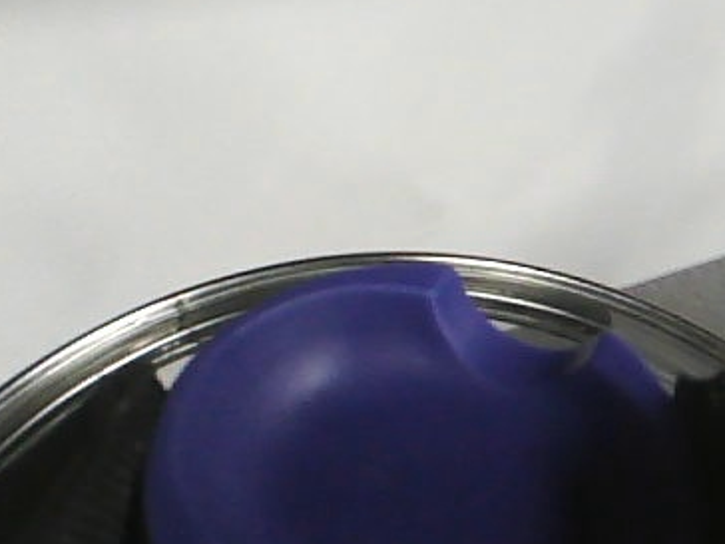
- please estimate depth for the surface at (345, 222)
- around 495 millimeters
- Between the surface at (694, 202) and the surface at (550, 517), how far is it?
- around 543 millimeters
- Give me the direct distance from the surface at (630, 383) to the surface at (345, 222).
- around 382 millimeters
- For this image, determine the depth of the surface at (630, 383).
- around 117 millimeters
- Determine whether the surface at (608, 277) is positioned at a distance of less than 500 millimeters from the camera. True or false?
- false
- What's the depth of the surface at (694, 202) in this frame?
- around 615 millimeters
- depth from camera for the surface at (206, 80)
- around 418 millimeters
- Tell me the distance from the camera to the surface at (550, 517).
- around 111 millimeters
